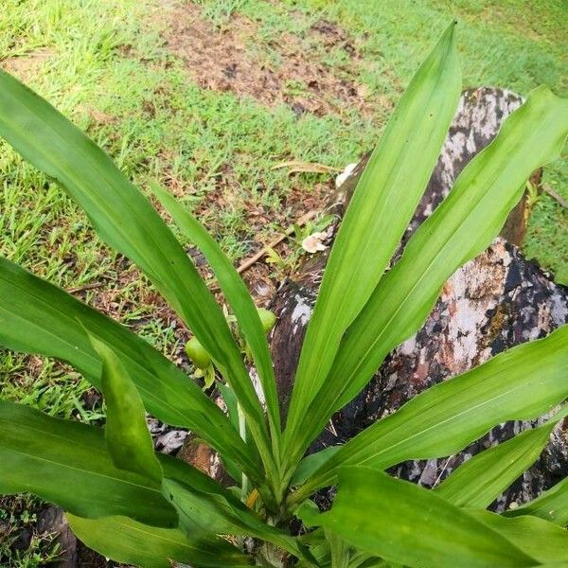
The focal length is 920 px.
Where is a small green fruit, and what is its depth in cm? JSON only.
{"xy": [198, 354], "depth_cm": 110.9}
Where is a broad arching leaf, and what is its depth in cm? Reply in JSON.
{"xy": [378, 220], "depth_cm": 84.8}
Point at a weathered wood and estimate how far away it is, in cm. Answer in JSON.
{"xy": [455, 319], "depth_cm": 106.0}
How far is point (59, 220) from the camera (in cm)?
129.4
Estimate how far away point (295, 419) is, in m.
0.867
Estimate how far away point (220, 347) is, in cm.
83.8
